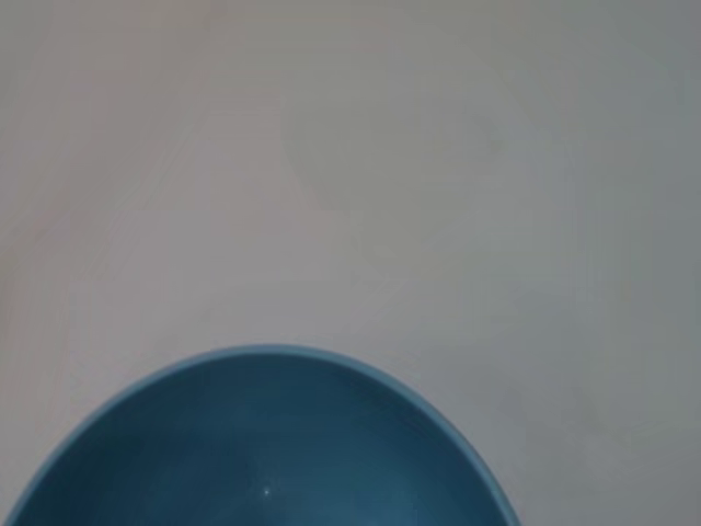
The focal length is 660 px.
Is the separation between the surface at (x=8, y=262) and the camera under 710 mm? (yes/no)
Yes.
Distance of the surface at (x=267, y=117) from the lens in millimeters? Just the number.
330
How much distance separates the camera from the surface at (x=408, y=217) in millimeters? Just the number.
287
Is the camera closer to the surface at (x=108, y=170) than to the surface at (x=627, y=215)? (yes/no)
No.
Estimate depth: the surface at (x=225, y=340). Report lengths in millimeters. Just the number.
273
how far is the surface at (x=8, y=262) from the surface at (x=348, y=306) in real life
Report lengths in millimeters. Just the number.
166
